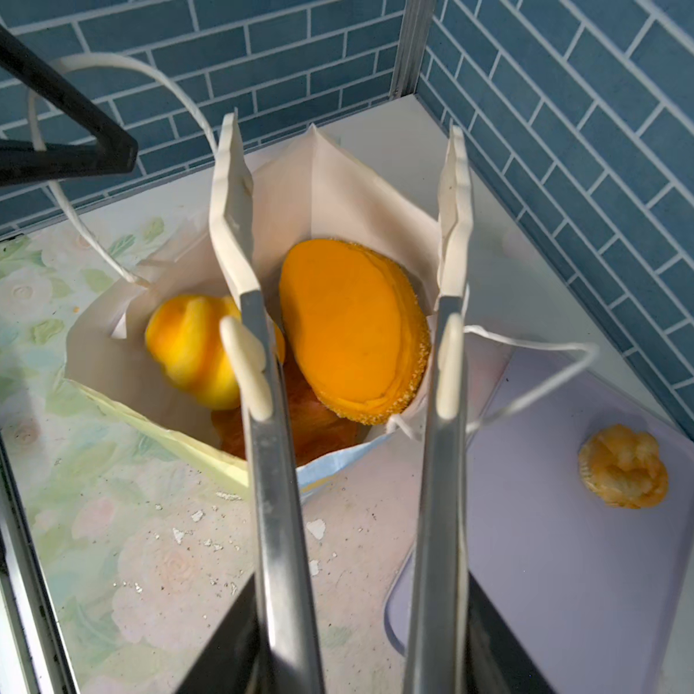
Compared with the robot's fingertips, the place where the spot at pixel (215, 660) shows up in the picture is lower.
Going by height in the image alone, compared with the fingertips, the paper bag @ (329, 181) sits higher.
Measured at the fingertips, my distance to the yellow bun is 16.7 cm.
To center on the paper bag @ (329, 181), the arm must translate left.
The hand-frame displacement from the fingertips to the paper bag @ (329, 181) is 1.3 cm left, 7.1 cm up and 23.6 cm forward.
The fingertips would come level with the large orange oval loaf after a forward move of 17.1 cm.
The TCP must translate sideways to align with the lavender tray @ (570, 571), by 24.3 cm right.
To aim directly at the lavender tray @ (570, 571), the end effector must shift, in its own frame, down.
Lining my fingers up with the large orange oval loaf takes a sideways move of 0.3 cm right.
